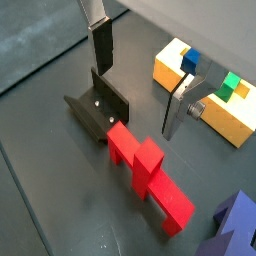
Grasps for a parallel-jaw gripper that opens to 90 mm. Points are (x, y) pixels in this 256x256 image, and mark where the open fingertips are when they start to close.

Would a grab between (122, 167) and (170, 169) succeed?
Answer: Yes

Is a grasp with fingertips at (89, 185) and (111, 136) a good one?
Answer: No

